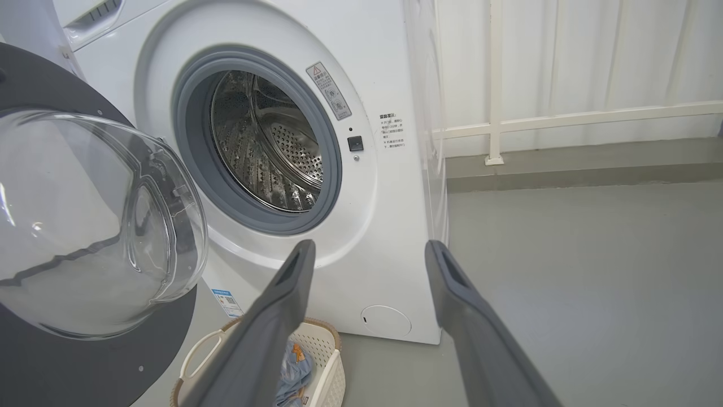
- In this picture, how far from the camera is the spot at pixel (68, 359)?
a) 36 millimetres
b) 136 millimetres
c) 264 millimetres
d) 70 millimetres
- c)
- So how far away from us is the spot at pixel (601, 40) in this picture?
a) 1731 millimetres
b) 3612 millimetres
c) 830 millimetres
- c)
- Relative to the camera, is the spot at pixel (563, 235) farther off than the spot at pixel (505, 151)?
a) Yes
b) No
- b)
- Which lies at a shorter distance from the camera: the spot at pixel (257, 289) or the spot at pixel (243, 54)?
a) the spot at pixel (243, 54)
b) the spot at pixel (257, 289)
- a)
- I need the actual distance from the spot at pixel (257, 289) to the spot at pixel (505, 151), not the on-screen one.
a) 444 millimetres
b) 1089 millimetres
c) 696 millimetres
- b)
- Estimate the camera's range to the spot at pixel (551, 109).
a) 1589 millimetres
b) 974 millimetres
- b)
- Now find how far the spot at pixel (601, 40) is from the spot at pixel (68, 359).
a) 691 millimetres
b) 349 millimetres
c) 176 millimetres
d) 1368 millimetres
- d)
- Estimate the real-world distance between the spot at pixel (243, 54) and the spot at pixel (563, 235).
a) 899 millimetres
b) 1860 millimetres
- a)
